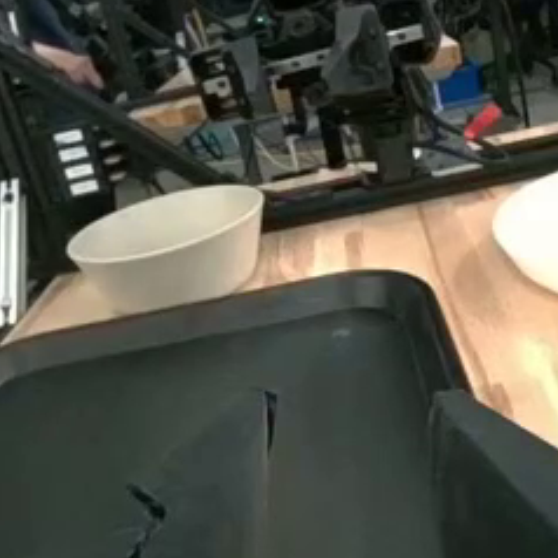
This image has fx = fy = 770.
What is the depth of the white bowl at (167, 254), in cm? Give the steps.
Real span ~ 14.2 cm
Edge pixels: (80, 267), (257, 232)
Apparent span = sqrt((257 - 80)**2 + (267 - 232)**2) = 180 px
Distance from the camera = focal length * real span / apparent span = 770 * 14.2 / 180 = 60.7 cm
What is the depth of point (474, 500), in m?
0.089
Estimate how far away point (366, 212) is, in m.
0.755
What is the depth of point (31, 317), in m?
0.700
